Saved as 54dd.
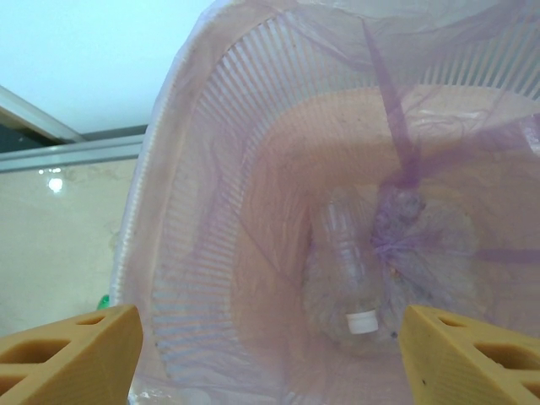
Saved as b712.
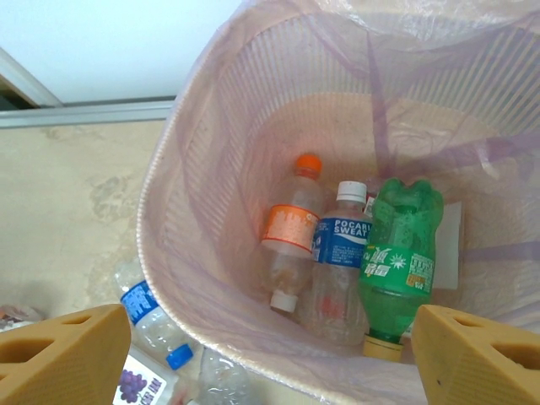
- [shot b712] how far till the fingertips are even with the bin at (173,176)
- 12 cm
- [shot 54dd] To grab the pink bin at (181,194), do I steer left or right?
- Left
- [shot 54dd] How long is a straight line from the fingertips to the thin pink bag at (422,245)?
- 34 cm
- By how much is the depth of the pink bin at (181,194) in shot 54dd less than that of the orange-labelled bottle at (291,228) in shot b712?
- 17 cm
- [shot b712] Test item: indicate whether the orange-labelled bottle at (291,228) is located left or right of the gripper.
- Right
